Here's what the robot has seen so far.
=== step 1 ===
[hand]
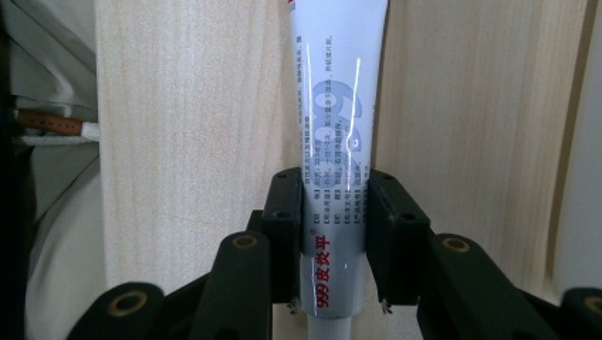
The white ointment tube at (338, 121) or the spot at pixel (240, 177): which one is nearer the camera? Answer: the white ointment tube at (338, 121)
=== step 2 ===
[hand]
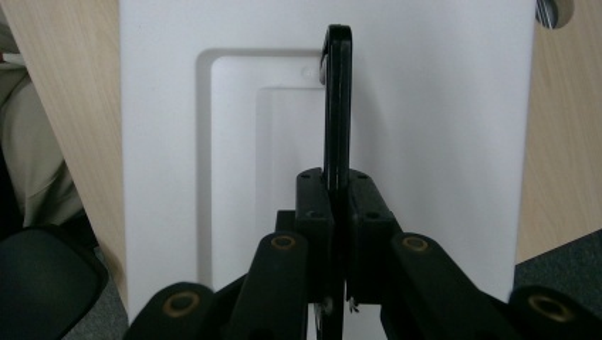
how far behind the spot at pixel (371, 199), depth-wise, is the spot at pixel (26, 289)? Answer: around 16.1 cm
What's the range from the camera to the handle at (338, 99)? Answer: around 8.8 cm
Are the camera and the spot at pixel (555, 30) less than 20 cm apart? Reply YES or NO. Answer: NO
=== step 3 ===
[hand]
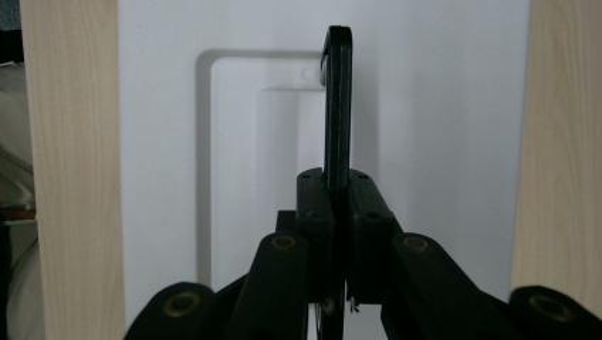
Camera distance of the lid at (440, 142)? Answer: around 16.9 cm
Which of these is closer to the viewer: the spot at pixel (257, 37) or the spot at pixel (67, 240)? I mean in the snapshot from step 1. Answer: the spot at pixel (257, 37)
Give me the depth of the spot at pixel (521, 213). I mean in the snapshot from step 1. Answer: around 11.3 cm
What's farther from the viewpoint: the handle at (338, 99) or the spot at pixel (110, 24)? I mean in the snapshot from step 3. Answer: the spot at pixel (110, 24)
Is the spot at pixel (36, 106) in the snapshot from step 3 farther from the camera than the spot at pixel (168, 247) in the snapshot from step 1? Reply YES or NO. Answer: YES
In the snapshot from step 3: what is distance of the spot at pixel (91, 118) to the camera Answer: around 27.3 cm
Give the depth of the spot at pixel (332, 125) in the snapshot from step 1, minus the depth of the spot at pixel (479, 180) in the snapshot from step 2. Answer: -8.3 cm
